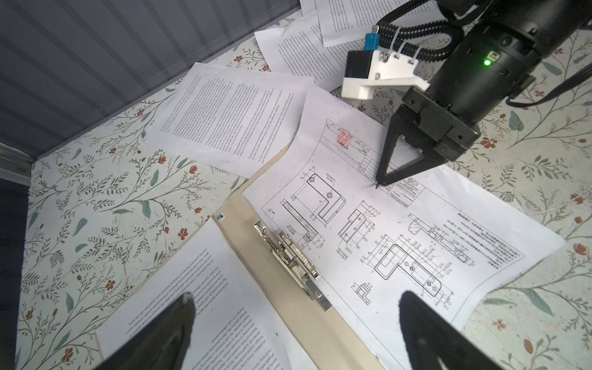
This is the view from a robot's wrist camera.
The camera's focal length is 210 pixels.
I'd like the distance from the camera to the drawing sheet located at (400,244). If something is missing from the image, reply 'NOT_FOUND'.
Answer: About 10 inches.
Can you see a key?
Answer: No.
Let me know the depth of the point at (308,75).
Answer: About 16 inches.
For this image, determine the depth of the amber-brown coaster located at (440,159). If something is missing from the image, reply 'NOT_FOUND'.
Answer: NOT_FOUND
What's nearer the camera in this picture, the point at (515,18) or the point at (72,98)?
Answer: The point at (515,18).
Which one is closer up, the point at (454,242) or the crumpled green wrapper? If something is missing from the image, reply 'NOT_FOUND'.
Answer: NOT_FOUND
In the actual world, the point at (195,234) is how far from the text sheet located at (224,281)? If something is missing from the image, reply 'NOT_FOUND'.
Answer: About 3 inches.
Can you tell me which is farther away, the round red stamp or the point at (399,81)? If something is missing from the image, reply 'NOT_FOUND'.
Answer: The round red stamp.
